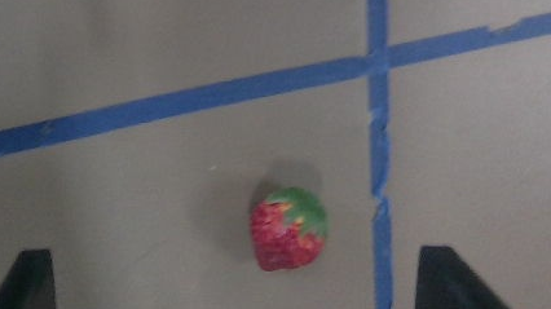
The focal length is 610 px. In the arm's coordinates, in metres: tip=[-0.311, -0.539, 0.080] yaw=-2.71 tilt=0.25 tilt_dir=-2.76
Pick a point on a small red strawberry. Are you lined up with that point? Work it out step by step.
Small red strawberry: at (290, 226)
Where the gripper would land: (167, 163)
Gap right in the image ≈ 0.045 m
Gap up in the image ≈ -0.023 m
Image right, in the arm's axes = (cos(yaw), sin(yaw)) = (cos(-2.71), sin(-2.71)) = (-0.908, -0.418)
Image up, in the arm's axes = (-sin(yaw), cos(yaw)) = (0.418, -0.908)
Move = gap right × image right + gap up × image up = 0.045 × (-0.908, -0.418) + (-0.023) × (0.418, -0.908) = (-0.050, 0.002) m
New position = tip + move = (-0.311, -0.539) + (-0.050, 0.002) = (-0.361, -0.537) m
Length of the move = √((-0.050)² + 0.002²) = 0.050 m
Lined up (within 0.02 m)? 0.050 ≥ 0.02, so no
